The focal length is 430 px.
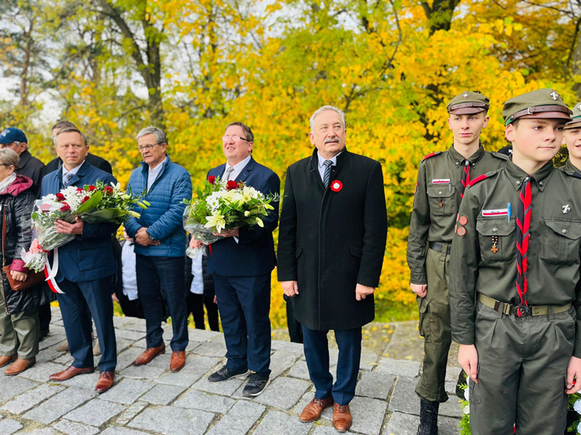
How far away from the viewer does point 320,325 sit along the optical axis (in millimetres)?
3068

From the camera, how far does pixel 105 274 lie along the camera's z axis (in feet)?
12.9

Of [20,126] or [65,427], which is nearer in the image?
[65,427]

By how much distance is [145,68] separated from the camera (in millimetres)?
10773

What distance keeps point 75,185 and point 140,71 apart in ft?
25.8

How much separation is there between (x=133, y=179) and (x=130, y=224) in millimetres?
477

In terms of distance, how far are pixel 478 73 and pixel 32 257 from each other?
19.6 feet

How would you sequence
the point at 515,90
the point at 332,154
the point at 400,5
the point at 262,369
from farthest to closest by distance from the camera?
the point at 400,5 → the point at 515,90 → the point at 262,369 → the point at 332,154

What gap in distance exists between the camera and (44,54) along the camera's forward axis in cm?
1468

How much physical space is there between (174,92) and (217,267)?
5.29 m

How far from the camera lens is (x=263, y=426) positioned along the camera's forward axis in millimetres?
3168

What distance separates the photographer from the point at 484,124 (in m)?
2.90

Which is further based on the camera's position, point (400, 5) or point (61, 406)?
point (400, 5)

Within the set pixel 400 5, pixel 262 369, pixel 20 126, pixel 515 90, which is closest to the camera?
pixel 262 369

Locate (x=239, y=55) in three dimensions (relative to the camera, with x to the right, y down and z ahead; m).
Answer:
(-0.92, -2.92, 7.66)

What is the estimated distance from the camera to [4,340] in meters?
4.41

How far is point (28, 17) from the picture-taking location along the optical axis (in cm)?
1351

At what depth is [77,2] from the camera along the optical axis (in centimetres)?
1102

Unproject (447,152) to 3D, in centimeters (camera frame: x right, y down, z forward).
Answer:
(110, -46, 298)

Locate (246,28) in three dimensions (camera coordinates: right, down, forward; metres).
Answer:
(-0.81, -3.49, 7.84)

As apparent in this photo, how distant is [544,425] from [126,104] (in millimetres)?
10444

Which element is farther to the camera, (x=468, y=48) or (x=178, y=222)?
(x=468, y=48)

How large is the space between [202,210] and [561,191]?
2393 millimetres
